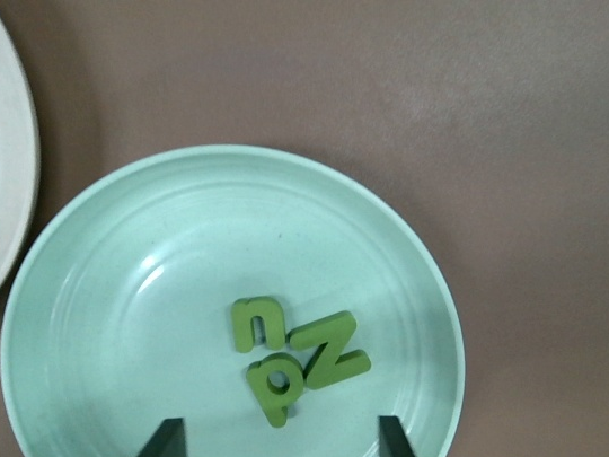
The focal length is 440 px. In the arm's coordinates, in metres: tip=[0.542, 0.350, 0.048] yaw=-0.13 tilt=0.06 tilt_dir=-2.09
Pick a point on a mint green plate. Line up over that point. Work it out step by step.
Mint green plate: pixel (118, 332)
Where the gripper would land: (288, 387)
Error right in the picture ~ -0.080 m
Error up in the picture ~ 0.025 m
Picture right, in the arm's axes = (cos(yaw), sin(yaw)) = (cos(-0.13), sin(-0.13)) = (0.992, -0.130)
Picture up, in the arm's axes = (-sin(yaw), cos(yaw)) = (0.130, 0.992)
Move = error right * picture right + error up * picture up = -0.080 * (0.992, -0.130) + 0.025 * (0.130, 0.992) = (-0.076, 0.035) m
Target = tip + move = (0.542, 0.350) + (-0.076, 0.035) = (0.466, 0.385) m
Length of the move = sqrt((-0.076)**2 + 0.035**2) = 0.084 m
Lined up before moving (within 0.02 m)? 0.084 >= 0.02, so no
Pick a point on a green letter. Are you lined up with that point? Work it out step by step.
Green letter: pixel (328, 367)
Where the gripper would land: (288, 387)
Error right in the picture ~ 0.019 m
Error up in the picture ~ 0.009 m
Picture right, in the arm's axes = (cos(yaw), sin(yaw)) = (cos(-0.13), sin(-0.13)) = (0.992, -0.130)
Picture up, in the arm's axes = (-sin(yaw), cos(yaw)) = (0.130, 0.992)
Move = error right * picture right + error up * picture up = 0.019 * (0.992, -0.130) + 0.009 * (0.130, 0.992) = (0.020, 0.006) m
Target = tip + move = (0.542, 0.350) + (0.020, 0.006) = (0.562, 0.356) m
Length of the move = sqrt(0.020**2 + 0.006**2) = 0.021 m
Lined up (within 0.02 m)? 0.021 >= 0.02, so no
